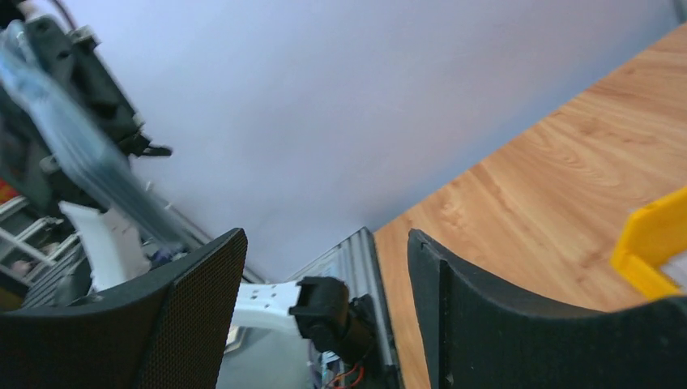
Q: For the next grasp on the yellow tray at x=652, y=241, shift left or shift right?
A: Confirmed: right.
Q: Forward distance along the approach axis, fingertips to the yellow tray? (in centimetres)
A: 10.7 cm more.
